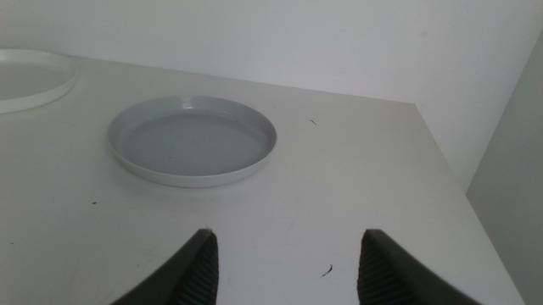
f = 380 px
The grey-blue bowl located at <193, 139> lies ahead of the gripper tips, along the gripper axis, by 32.6 cm.
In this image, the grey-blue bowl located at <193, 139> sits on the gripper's left.
